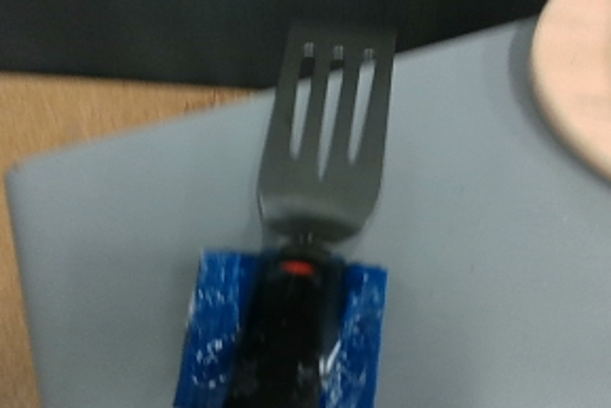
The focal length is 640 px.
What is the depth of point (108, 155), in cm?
23.0
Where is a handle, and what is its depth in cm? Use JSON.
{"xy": [271, 406], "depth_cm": 14.5}
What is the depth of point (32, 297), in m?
0.211
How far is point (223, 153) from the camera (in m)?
0.231
